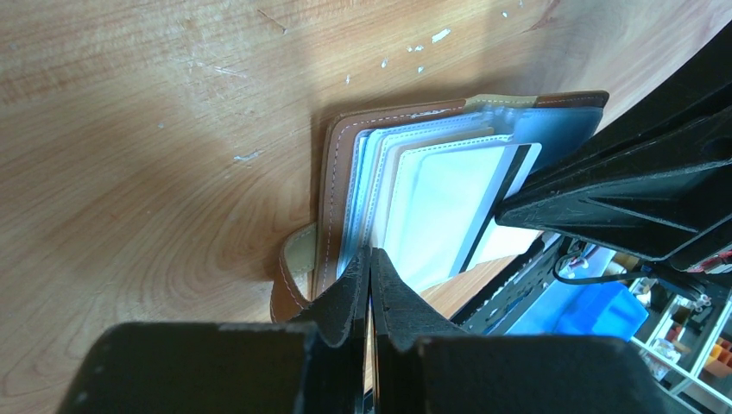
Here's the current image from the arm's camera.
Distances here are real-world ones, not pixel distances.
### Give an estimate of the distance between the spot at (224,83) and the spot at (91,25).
Approx. 1.1 inches

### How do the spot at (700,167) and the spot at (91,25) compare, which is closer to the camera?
The spot at (91,25)

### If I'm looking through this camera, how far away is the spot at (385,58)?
Approx. 4.6 inches

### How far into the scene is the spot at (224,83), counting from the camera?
Approx. 3.5 inches

